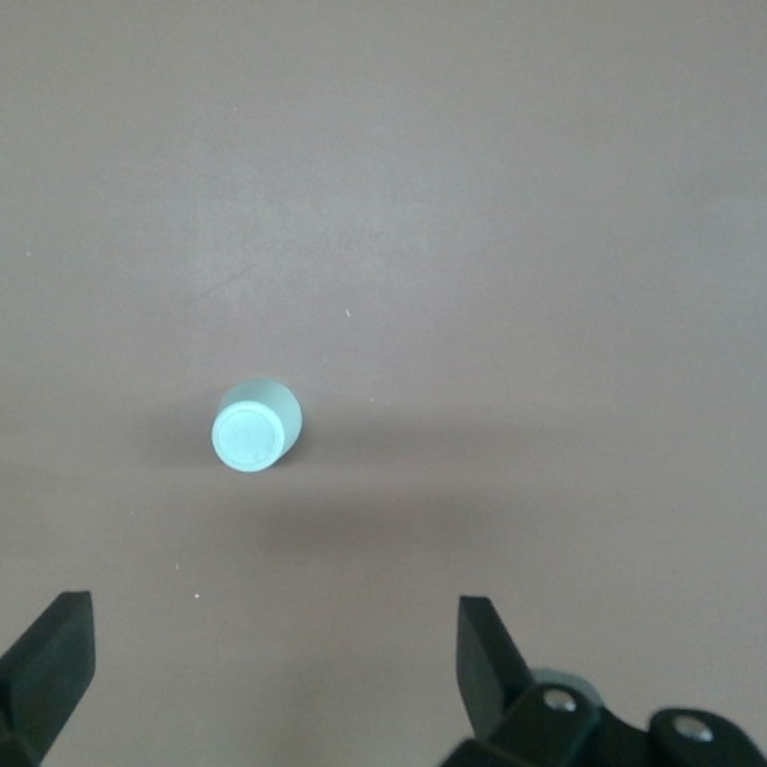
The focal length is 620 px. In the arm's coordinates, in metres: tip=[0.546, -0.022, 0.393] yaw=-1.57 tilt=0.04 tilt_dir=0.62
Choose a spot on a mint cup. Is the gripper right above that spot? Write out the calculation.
Mint cup: at (258, 427)
Going straight down, the gripper lands at: (317, 414)
Offset right in the image ≈ -0.044 m
Offset up in the image ≈ 0.002 m
Image right, in the arm's axes = (cos(yaw), sin(yaw)) = (cos(-1.57), sin(-1.57)) = (0.001, -1.000)
Image up, in the arm's axes = (-sin(yaw), cos(yaw)) = (1.000, 0.001)
Move = offset right · image right + offset up · image up = -0.044 · (0.001, -1.000) + 0.002 · (1.000, 0.001) = (0.002, 0.044) m
Goal = tip + move = (0.546, -0.022) + (0.002, 0.044) = (0.548, 0.022) m
Length of the move = √(0.002² + 0.044²) = 0.044 m
Lined up (within 0.02 m)? 0.044 ≥ 0.02, so no
